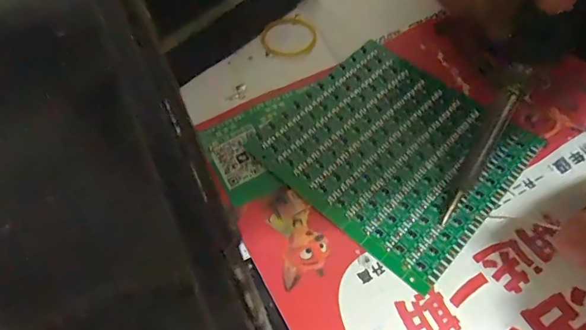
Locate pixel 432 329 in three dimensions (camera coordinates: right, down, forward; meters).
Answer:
(0.050, 0.059, 0.153)

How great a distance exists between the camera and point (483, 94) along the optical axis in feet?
0.684

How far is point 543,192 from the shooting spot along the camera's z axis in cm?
18.4

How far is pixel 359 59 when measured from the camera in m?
0.222

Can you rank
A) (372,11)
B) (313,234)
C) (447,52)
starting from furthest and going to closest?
(372,11), (447,52), (313,234)

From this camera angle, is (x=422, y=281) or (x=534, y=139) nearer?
(x=422, y=281)

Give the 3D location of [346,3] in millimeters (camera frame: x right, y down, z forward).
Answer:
(33, -98, 259)

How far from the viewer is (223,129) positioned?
0.672 feet

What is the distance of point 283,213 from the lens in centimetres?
18.2

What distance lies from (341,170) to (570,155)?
0.104 m

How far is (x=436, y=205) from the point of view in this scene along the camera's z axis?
178 millimetres

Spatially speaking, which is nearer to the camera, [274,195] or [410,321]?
[410,321]

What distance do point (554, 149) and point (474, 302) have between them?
0.086 m

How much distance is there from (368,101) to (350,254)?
0.078 meters

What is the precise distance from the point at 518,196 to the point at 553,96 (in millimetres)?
61

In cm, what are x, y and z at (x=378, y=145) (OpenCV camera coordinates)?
(3.9, -0.9, 19.5)

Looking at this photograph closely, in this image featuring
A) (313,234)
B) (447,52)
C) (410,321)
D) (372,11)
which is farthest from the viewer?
(372,11)

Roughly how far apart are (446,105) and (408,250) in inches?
3.09

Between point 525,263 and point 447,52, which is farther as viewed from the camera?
point 447,52

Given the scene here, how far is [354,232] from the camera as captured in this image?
0.569 ft

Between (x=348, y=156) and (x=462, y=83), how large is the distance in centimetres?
7.4

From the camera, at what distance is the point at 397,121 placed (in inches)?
7.93

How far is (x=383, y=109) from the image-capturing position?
0.672 feet
